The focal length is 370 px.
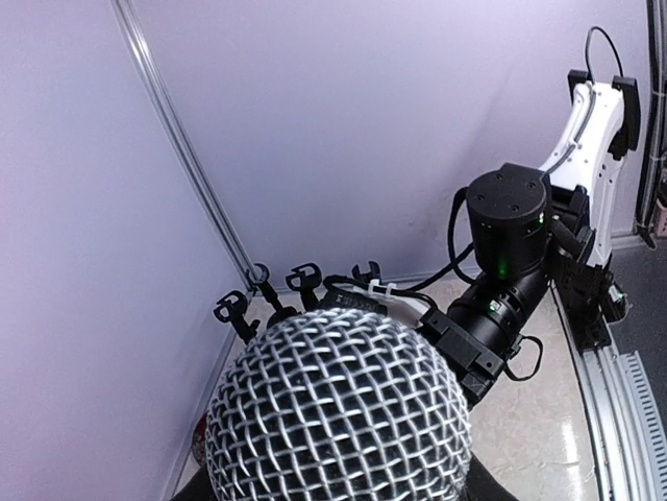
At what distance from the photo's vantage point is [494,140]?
65.1cm

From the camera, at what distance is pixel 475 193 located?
0.782ft

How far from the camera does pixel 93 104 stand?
20.84 inches

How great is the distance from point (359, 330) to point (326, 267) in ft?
2.84

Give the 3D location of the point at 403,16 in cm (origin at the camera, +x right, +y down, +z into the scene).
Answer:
(11.9, -40.4, 53.8)

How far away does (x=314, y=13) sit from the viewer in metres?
0.56

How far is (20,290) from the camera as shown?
38.3 cm

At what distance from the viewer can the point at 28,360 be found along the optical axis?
0.38 metres

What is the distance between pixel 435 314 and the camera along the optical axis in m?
0.23

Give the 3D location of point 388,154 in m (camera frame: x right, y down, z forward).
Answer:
(0.107, -0.192, 0.715)

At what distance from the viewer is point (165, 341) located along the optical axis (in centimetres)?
66.0

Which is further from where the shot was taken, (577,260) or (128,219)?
(128,219)

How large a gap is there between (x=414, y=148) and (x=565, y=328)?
45.6cm

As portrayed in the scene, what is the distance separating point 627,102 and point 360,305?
39.0 centimetres

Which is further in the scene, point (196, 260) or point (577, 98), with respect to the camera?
point (196, 260)

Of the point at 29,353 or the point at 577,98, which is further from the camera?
the point at 29,353

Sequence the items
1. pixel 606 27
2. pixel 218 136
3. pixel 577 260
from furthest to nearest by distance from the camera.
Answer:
pixel 218 136 > pixel 606 27 > pixel 577 260

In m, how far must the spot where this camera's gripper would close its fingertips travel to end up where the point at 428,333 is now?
0.16

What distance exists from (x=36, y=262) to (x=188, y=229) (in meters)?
0.38

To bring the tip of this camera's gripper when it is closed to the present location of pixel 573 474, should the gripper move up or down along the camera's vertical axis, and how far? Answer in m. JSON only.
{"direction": "down", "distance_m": 0.273}

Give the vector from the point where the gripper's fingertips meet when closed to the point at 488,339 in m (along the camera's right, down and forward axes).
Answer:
(0.107, 0.011, 0.145)

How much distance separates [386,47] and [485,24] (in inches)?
7.23

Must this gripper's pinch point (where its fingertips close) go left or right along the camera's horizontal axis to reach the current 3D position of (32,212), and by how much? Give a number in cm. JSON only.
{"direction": "left", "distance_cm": 44.8}

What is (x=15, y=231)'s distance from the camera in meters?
0.38

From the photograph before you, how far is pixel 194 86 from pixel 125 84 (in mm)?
148

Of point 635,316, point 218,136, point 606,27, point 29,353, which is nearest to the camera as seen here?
point 29,353

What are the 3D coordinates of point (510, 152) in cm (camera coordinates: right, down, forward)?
(34.9, -19.5, 65.9)
